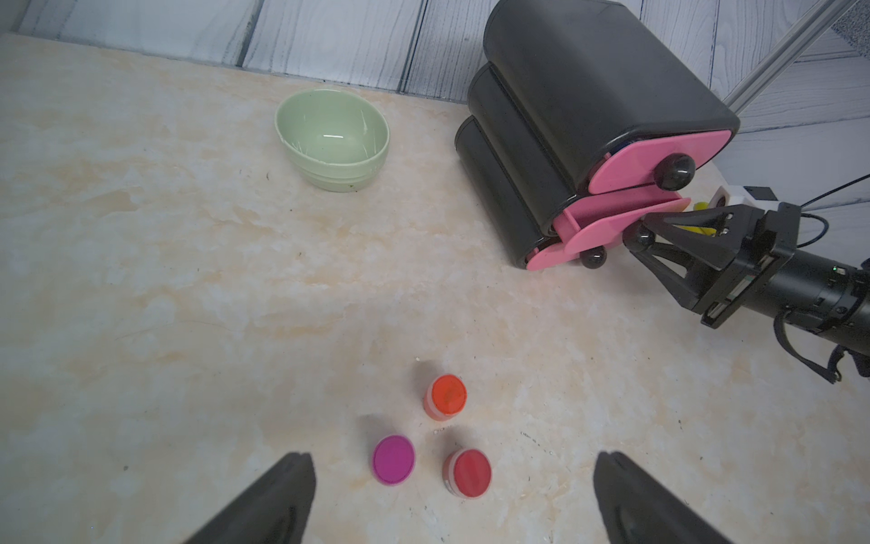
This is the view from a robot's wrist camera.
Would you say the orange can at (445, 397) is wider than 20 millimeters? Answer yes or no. Yes.
